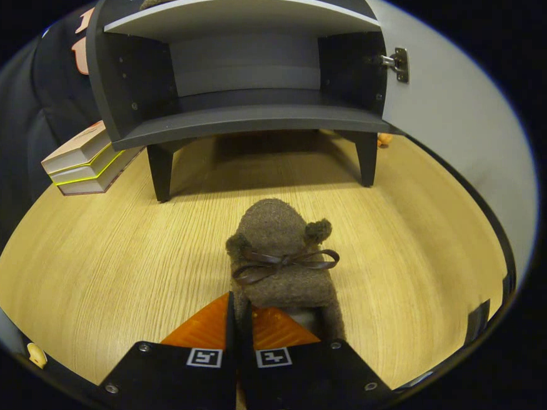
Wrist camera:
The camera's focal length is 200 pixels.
Operator: What's the camera's distance to the light wood floor seen at (113, 260)?
[A] 0.189 meters [B] 0.114 meters
Robot: [A] 0.189 meters
Operator: Between the light wood floor seen at (113, 260) and the surface at (344, 91), what's the distance?
[A] 0.108 meters [B] 0.478 meters [C] 0.177 meters [D] 0.291 meters
Robot: [B] 0.478 meters
Operator: whats closer to the camera the surface at (207, 237) or the dark grey shoe cabinet seen at (245, 126)
[A] the dark grey shoe cabinet seen at (245, 126) [B] the surface at (207, 237)
Robot: [A] the dark grey shoe cabinet seen at (245, 126)
Operator: Give the depth of the surface at (344, 91) relative to the camera.
[A] 0.471 meters [B] 0.307 meters
Robot: [B] 0.307 meters
